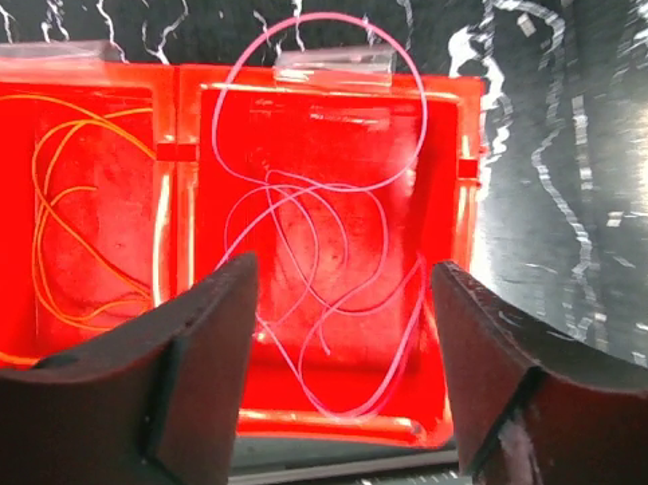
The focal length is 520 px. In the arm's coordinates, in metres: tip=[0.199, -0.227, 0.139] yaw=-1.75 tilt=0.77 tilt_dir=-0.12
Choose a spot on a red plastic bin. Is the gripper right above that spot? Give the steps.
Red plastic bin: at (326, 133)
Going straight down, the gripper lands at: (361, 215)
Offset right in the image: about -0.020 m
Offset up in the image: about 0.044 m
Image right, in the arm's axes = (cos(yaw), sin(yaw)) = (cos(-1.75), sin(-1.75)) = (-0.178, -0.984)
Image up, in the arm's axes = (-sin(yaw), cos(yaw)) = (0.984, -0.178)
Move = offset right * image right + offset up * image up = -0.020 * (-0.178, -0.984) + 0.044 * (0.984, -0.178) = (0.047, 0.012) m
Target = tip + move = (0.199, -0.227) + (0.047, 0.012) = (0.246, -0.215) m
Length of the move = sqrt(0.047^2 + 0.012^2) = 0.049 m
Lined up (within 0.02 m)? 0.049 >= 0.02, so no
